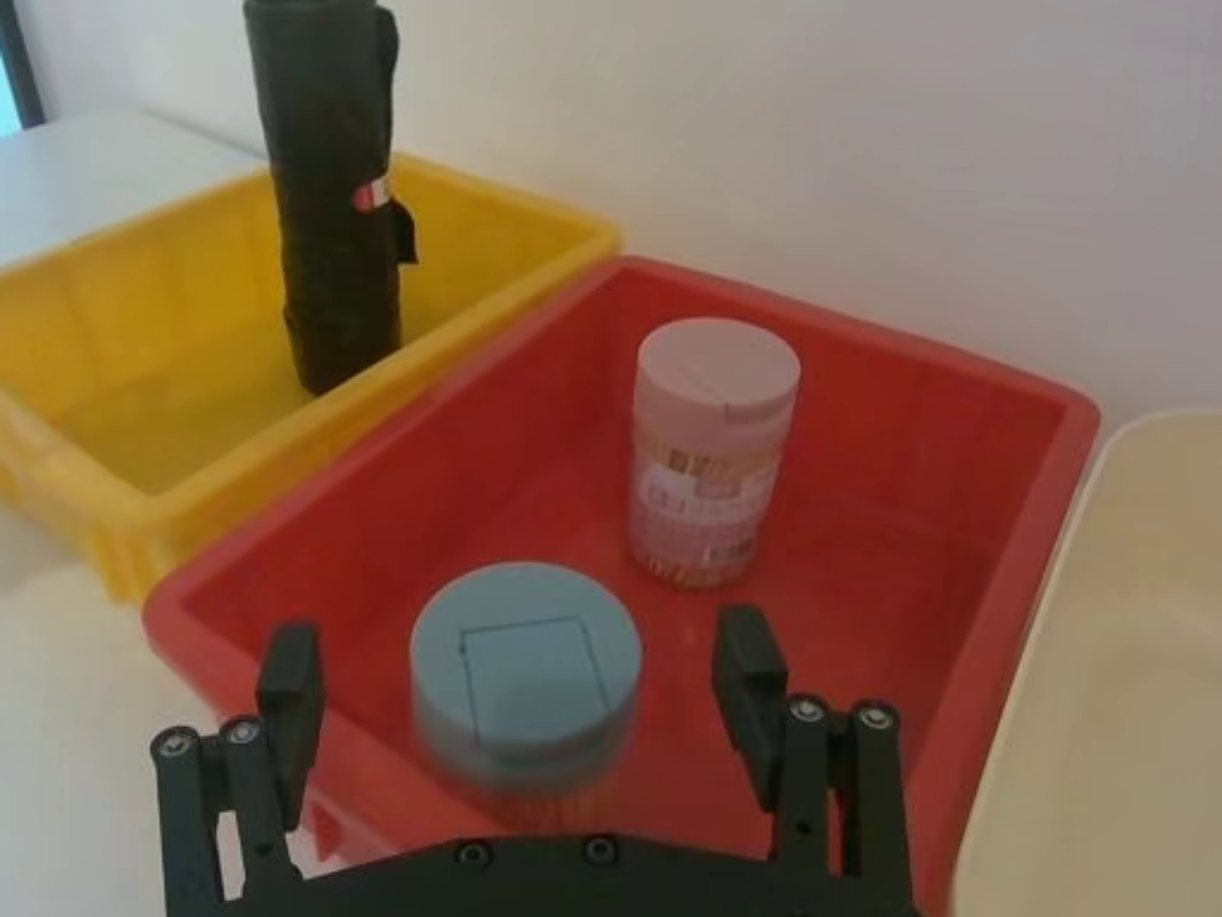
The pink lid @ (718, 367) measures 4.7 cm across.
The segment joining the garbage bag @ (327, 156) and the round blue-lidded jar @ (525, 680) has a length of 22.3 cm.
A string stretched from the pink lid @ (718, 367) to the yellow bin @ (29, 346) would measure 27.3 cm.
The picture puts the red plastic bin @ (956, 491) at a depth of 32.6 cm.
